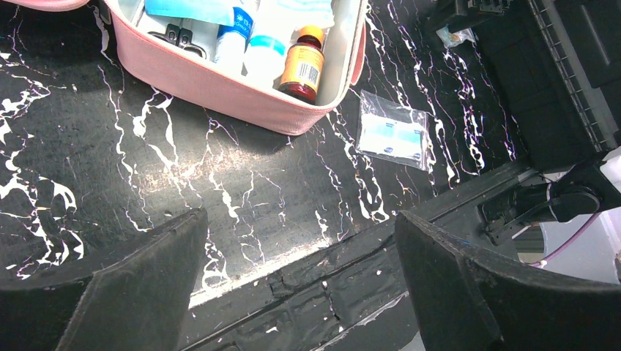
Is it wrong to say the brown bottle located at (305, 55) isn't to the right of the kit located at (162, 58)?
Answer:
yes
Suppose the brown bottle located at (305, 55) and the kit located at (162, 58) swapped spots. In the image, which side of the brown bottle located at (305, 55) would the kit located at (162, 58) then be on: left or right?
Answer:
right
